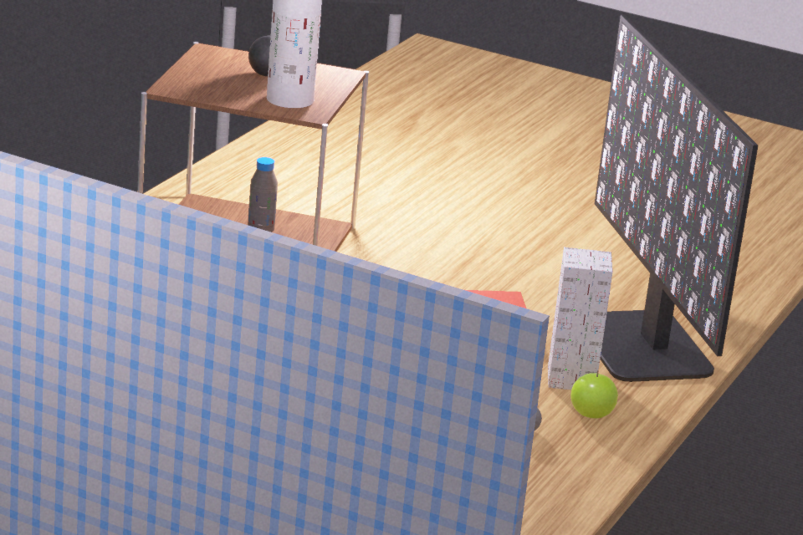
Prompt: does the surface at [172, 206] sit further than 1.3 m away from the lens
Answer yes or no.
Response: yes

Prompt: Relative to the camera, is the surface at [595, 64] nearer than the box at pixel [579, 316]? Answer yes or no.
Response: no

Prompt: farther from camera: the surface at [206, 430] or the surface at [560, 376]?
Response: the surface at [560, 376]

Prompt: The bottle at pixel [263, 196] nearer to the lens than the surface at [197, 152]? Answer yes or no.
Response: yes

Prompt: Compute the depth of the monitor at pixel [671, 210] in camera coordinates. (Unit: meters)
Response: 3.34 m

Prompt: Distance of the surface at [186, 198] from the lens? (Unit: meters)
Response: 3.82 m

